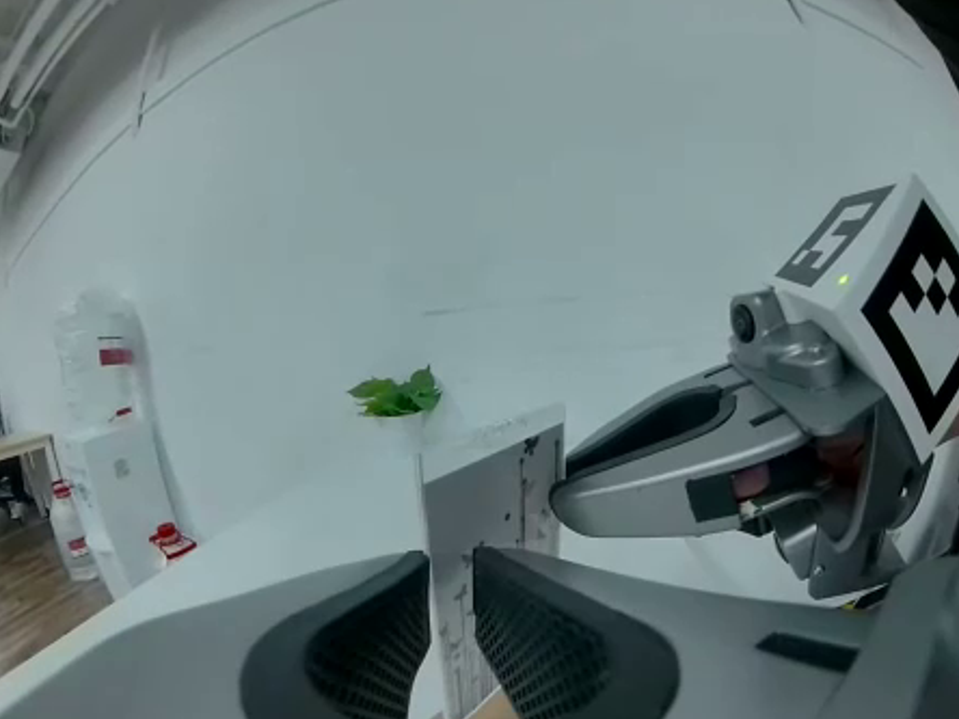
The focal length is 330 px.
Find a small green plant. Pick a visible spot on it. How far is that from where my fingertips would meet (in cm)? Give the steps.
Where the fingertips would meet: pixel (468, 548), depth ≈ 11.0 cm
Small green plant: pixel (383, 396), depth ≈ 65.0 cm
Ahead = object depth - fingertip depth = 65.0 - 11.0 = 54.0 cm
Right of the fingertips ≈ -13.4 cm
Down from the fingertips ≈ -5.7 cm
Total distance = sqrt(ahead^2 + right^2 + down^2) = sqrt(54.0^2 + (-13.4)^2 + (-5.7)^2) = 55.9 cm
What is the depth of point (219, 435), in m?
0.851
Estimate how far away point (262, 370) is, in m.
0.786
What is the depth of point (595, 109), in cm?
54.0
